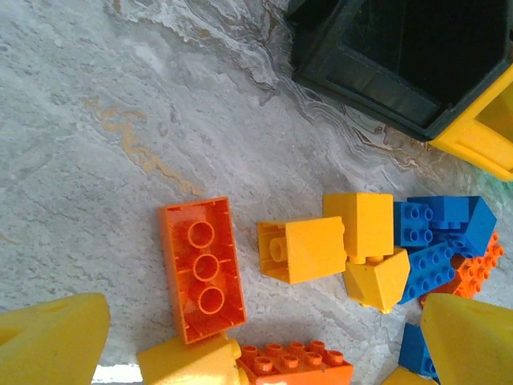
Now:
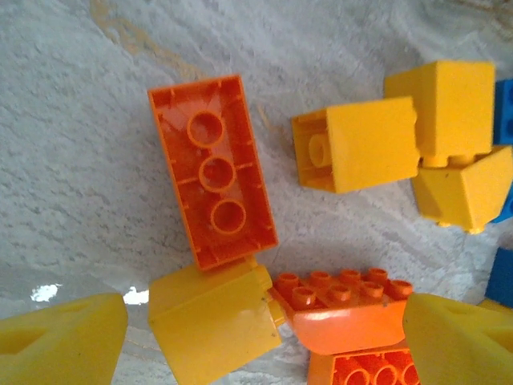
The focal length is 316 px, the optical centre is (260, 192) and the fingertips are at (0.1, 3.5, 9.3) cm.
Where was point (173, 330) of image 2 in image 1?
out of view
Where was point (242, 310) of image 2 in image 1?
[218, 376]
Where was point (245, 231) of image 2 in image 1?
[222, 311]
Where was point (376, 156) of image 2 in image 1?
[318, 257]
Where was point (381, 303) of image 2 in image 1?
[320, 369]
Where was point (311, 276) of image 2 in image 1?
[266, 347]
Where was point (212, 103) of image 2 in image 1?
[206, 215]
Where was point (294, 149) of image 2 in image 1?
[258, 245]
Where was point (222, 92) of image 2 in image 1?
[214, 208]
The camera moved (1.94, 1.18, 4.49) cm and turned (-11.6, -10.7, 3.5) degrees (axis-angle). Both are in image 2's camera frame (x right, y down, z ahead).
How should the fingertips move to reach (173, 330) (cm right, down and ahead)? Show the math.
Same point in image 1: out of view, so can't triangulate
Depth by eye ≈ 10.1 cm
Right of the camera = (x − centre x) × depth / focal length = (173 − 260) × 10.1 / 316 = -2.8 cm
Down from the camera = (y − centre y) × depth / focal length = (330 − 192) × 10.1 / 316 = 4.4 cm
Offset = (right, down, depth) − fingertips = (-2.8, 4.4, 10.1) − (0.1, 3.5, 9.3) = (-2.9, 0.9, 0.8) cm
Would closing now pinch that exact spot? maybe
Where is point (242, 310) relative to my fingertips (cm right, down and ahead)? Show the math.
Same point in image 1: (218, 376)
Lens distortion: small
Corrected for the turn = (218, 376) rotated by (11.6, 10.7, -3.5) degrees = (287, 298)
Shift in x = 287 − 242 = 45 px
Pixels from centre = 287 − 260 = 27 px
Depth = (focal length × move right − pixels from centre × move ahead) / shift = (316 × 1.94 − 27 × 4.49) / 45 = (613.04 − 121.23) / 45 = 491.81 / 45 = 10.9 cm
Right of the camera = (x − centre x) × depth / focal length = (242 − 260) × 10.9 / 316 = -0.6 cm
Down from the camera = (y − centre y) × depth / focal length = (310 − 192) × 10.9 / 316 = 4.1 cm
Offset = (right, down, depth) − fingertips = (-0.6, 4.1, 10.9) − (0.1, 3.5, 9.3) = (-0.7, 0.6, 1.6) cm
Would closing now pinch that exact spot? maybe
